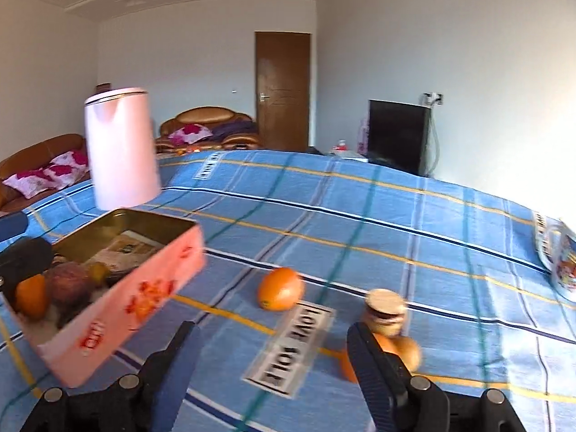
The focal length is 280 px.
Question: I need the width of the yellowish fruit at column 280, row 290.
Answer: Around 41 mm.

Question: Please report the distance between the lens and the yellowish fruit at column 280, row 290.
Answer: Around 223 mm.

